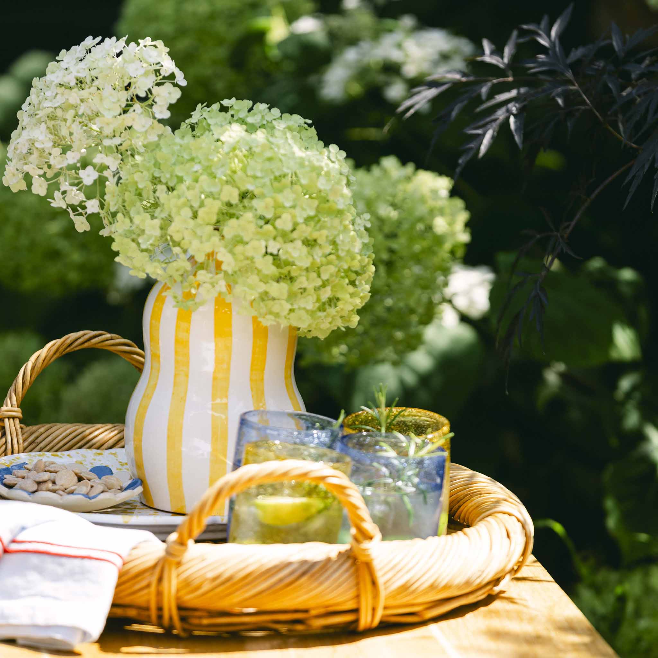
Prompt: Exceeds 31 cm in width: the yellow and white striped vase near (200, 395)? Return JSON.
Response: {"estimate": false}

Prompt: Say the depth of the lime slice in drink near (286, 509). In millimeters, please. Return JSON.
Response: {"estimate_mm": 851}

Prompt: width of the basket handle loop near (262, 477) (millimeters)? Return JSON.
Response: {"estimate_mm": 140}

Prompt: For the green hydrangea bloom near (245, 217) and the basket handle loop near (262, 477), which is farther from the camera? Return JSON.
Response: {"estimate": "green hydrangea bloom"}

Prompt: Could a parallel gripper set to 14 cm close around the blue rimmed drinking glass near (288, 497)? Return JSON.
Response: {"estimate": true}

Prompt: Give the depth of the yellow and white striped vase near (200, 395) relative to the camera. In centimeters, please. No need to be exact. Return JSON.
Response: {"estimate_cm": 99}

